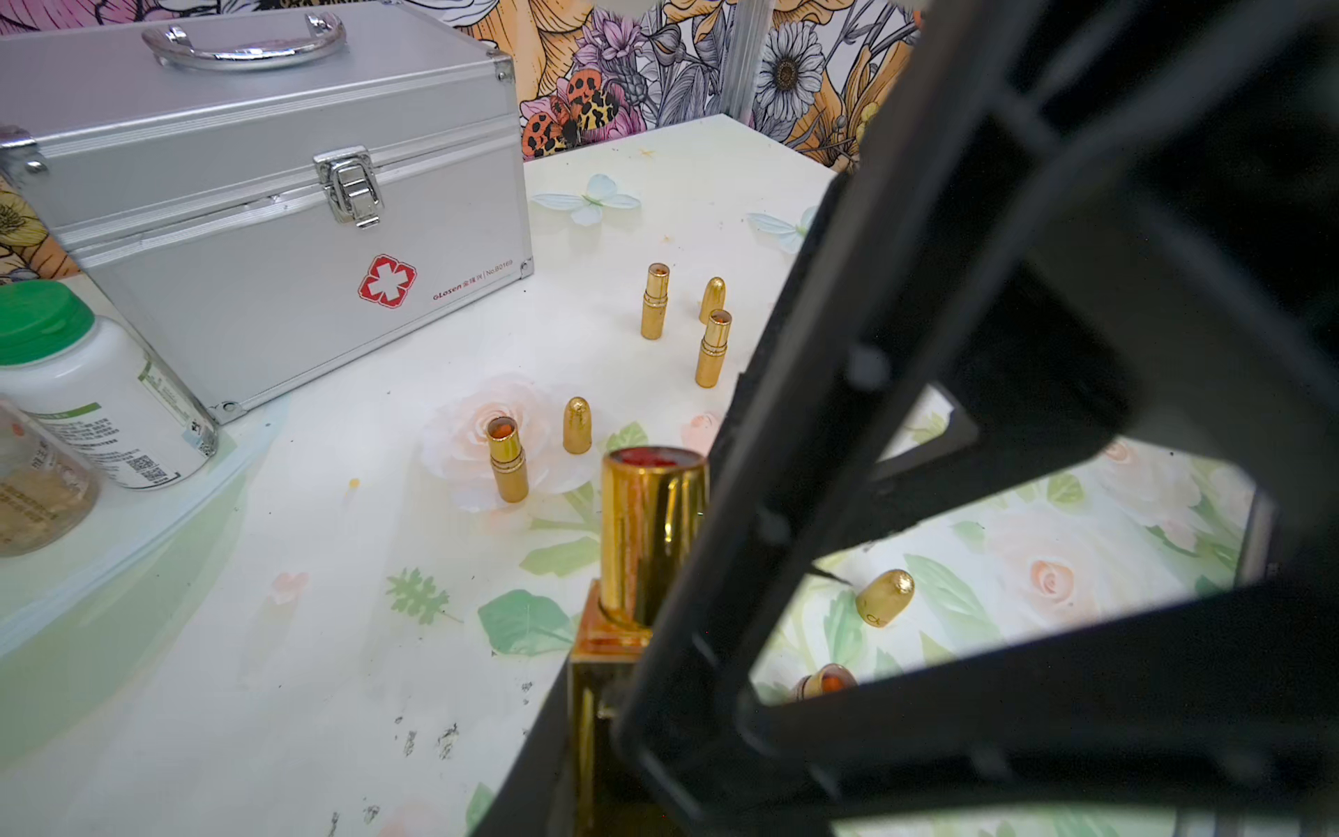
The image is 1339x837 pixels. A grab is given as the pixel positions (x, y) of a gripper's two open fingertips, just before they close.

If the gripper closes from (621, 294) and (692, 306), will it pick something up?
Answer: Yes

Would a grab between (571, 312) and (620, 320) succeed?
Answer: No

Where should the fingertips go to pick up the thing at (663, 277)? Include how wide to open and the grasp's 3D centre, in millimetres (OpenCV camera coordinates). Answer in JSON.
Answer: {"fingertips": [[632, 301], [679, 308]], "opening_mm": 38, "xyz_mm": [0, -76, 384]}

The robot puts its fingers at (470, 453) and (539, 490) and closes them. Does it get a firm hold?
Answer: Yes

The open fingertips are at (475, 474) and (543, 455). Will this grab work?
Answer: Yes

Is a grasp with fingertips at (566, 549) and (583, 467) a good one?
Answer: No

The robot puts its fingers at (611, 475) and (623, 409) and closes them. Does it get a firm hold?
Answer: No

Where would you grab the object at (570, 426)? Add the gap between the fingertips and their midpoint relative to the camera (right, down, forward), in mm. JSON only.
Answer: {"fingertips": [[554, 432], [600, 437]], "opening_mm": 31, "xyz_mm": [-53, 20, 319]}

